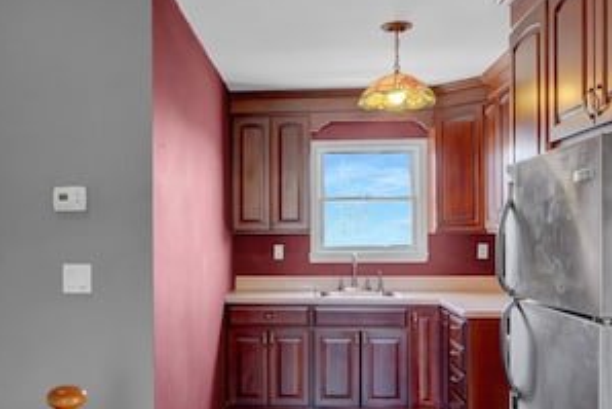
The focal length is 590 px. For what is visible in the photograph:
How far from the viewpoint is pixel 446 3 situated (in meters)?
2.88

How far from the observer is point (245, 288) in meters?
4.78

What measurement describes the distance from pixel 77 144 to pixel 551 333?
182 cm

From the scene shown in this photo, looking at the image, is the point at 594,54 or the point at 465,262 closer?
the point at 594,54

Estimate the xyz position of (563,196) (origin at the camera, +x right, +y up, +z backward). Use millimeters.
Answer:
(751, 20, -1788)

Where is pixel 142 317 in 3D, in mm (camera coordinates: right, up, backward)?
(-638, -440, -2222)

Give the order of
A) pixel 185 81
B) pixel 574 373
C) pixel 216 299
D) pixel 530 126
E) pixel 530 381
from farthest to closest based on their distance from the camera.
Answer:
pixel 216 299
pixel 185 81
pixel 530 126
pixel 530 381
pixel 574 373

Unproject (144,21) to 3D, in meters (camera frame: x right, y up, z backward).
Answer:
(-0.63, 0.71, -2.28)

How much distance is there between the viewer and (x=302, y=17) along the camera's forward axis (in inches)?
118

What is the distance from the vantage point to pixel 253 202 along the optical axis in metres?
4.55

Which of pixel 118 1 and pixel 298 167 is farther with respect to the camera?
pixel 298 167

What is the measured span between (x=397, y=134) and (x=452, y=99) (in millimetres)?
513

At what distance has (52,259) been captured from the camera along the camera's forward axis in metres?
2.23

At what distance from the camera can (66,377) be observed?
2.22m

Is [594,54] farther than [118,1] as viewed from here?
No

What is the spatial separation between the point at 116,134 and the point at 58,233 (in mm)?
446

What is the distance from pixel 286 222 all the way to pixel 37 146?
250 cm

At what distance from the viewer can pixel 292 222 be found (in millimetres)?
4563

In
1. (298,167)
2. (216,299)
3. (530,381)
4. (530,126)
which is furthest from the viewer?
(298,167)

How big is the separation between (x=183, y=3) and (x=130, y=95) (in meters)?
0.73

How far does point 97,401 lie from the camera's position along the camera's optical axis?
2.22m

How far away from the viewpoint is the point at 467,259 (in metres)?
4.74

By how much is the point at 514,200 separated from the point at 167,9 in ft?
5.39
